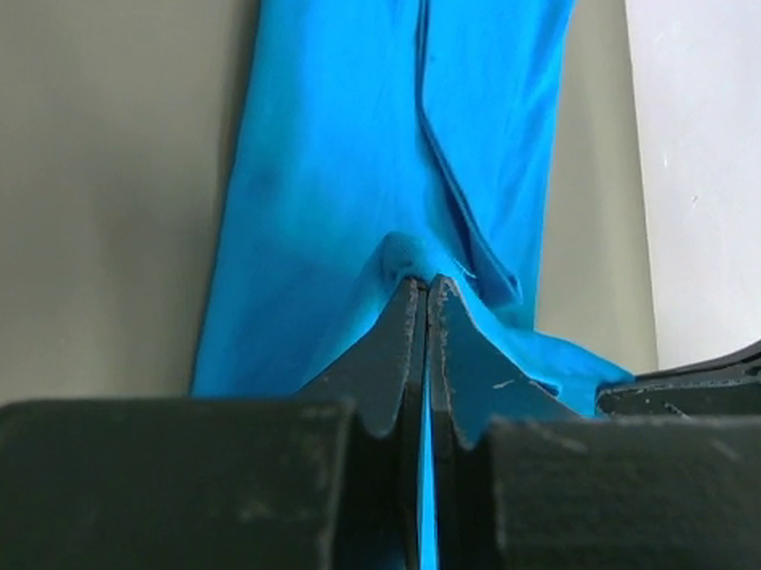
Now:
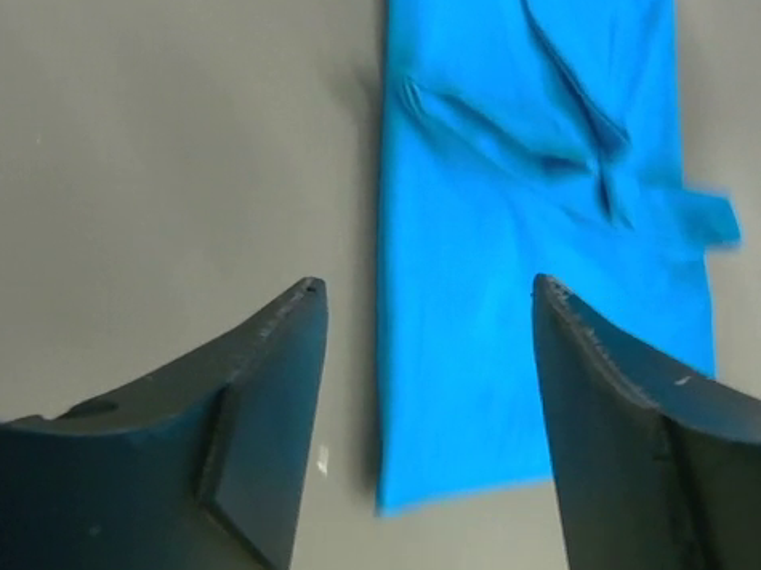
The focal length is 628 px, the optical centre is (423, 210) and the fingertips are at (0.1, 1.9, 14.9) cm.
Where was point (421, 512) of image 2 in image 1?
out of view
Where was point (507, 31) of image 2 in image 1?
[396, 133]
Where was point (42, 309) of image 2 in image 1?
out of view
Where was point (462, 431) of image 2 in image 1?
out of view
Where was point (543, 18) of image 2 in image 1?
[439, 122]
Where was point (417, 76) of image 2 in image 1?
[282, 199]
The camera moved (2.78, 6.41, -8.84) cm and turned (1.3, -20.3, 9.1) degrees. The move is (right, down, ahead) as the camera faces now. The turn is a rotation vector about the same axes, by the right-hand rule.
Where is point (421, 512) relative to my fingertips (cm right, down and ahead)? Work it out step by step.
In image 1: out of view, so can't triangulate
Depth ≈ 28.6 cm
Right of the camera = (x − centre x) × depth ÷ focal length = (421 − 423) × 28.6 ÷ 628 = -0.1 cm
Down from the camera = (y − centre y) × depth ÷ focal length = (512 − 210) × 28.6 ÷ 628 = 13.8 cm
Offset = (right, down, depth) − fingertips = (-0.1, 13.8, 28.6) − (0.1, 1.9, 14.9) = (-0.2, 11.9, 13.7) cm
Between the fingers? no
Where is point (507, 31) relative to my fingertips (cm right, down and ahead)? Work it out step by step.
In image 1: (396, 133)
Lens distortion: small
With the camera's turn undone = (396, 133) rotated by (-1.3, 20.3, -9.1) degrees = (612, 131)
Parallax in x = 612 − 507 = 105 px
Pixels from centre = 612 − 423 = 189 px
Depth = (focal length × move right − pixels from centre × move ahead) ÷ parallax = (628 × 2.78 − 189 × (-8.84)) ÷ 105 = (1745.84 − (-1670.76)) ÷ 105 = 3416.6 ÷ 105 = 32.5 cm
Right of the camera = (x − centre x) × depth ÷ focal length = (507 − 423) × 32.5 ÷ 628 = 4.3 cm
Down from the camera = (y − centre y) × depth ÷ focal length = (31 − 210) × 32.5 ÷ 628 = -9.3 cm
Offset = (right, down, depth) − fingertips = (4.3, -9.3, 32.5) − (0.1, 1.9, 14.9) = (4.2, -11.2, 17.6) cm
Between the fingers? no
